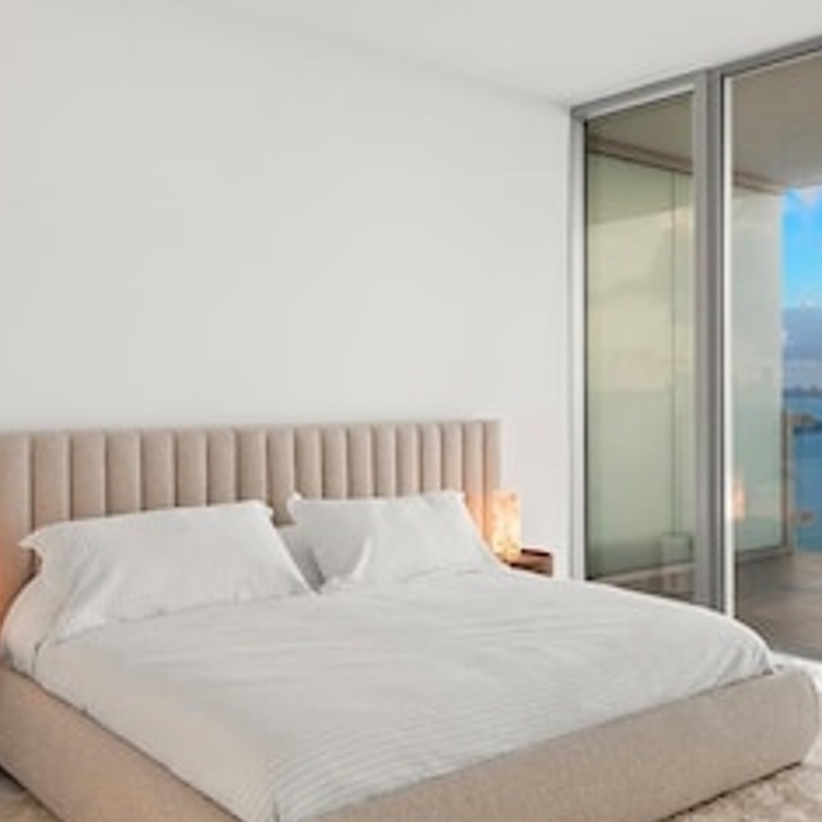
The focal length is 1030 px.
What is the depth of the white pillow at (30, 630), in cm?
329.3
